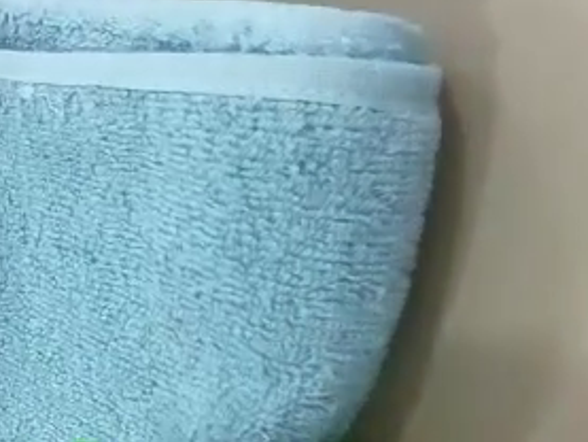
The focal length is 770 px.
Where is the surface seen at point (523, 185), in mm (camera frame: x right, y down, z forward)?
(40, -6, 130)

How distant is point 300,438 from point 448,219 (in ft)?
0.155

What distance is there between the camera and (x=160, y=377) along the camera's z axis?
13.7 cm

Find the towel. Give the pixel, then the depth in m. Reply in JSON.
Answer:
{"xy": [139, 294], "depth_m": 0.140}

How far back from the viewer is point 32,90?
0.158 metres

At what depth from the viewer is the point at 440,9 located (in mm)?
140

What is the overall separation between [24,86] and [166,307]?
2.42 inches

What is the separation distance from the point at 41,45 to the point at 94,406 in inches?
3.09

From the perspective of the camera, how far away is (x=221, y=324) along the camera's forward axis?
12.8 centimetres

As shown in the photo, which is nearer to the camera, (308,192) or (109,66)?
(308,192)

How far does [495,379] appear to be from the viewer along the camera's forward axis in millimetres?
132

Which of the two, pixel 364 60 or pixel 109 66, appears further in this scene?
pixel 109 66

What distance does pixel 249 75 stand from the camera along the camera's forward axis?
125 mm

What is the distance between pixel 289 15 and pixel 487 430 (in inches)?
3.16

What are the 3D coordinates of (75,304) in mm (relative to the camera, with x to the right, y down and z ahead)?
(-44, 17, 151)

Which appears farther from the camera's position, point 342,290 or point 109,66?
point 109,66

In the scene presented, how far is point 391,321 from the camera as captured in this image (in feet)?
0.411

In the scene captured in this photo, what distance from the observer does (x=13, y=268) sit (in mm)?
161
